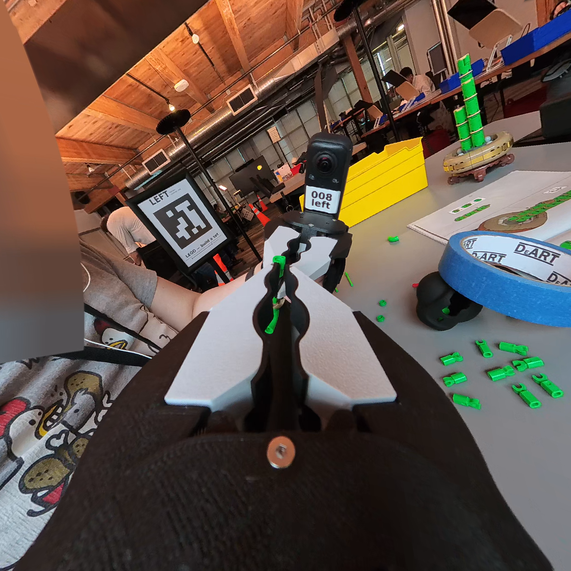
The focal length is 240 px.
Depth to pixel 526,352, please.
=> 16.6 centimetres
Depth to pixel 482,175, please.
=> 41.0 centimetres
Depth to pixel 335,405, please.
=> 6.6 centimetres
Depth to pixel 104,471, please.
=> 5.1 centimetres
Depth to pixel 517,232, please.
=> 25.4 centimetres
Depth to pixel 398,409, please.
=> 6.2 centimetres
